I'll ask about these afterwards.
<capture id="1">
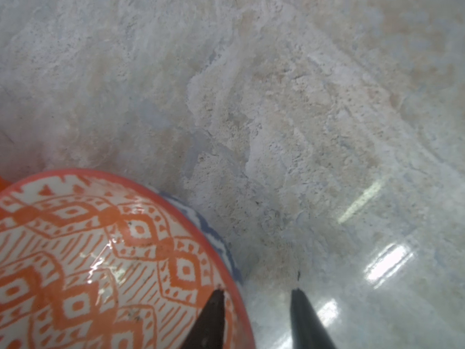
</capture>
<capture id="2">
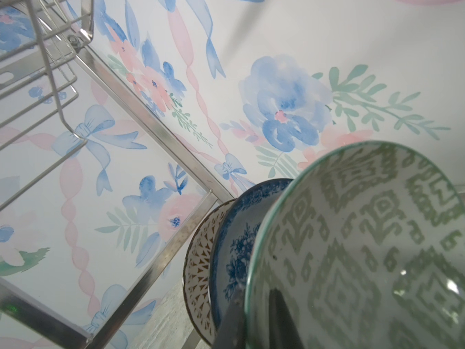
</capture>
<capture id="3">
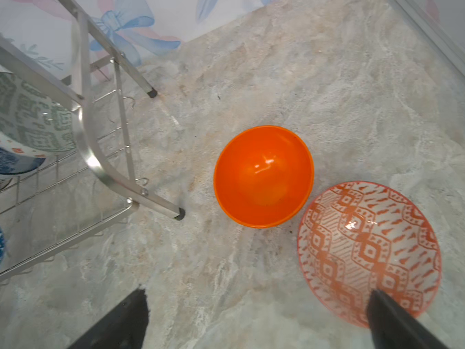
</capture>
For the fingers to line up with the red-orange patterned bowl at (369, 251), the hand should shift 11.6 cm right.
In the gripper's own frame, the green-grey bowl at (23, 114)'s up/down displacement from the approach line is 0.6 cm up.
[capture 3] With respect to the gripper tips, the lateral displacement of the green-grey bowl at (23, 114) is 35.1 cm left.
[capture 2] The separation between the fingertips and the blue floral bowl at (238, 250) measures 6.6 cm.
